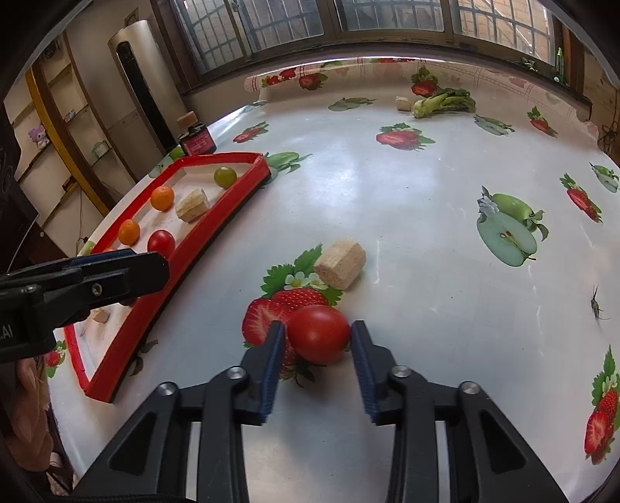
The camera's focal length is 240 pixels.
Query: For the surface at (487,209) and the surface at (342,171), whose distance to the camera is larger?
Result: surface at (342,171)
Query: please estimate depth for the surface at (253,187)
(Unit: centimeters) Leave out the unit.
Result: 23.1
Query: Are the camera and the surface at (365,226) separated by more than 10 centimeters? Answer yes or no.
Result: yes
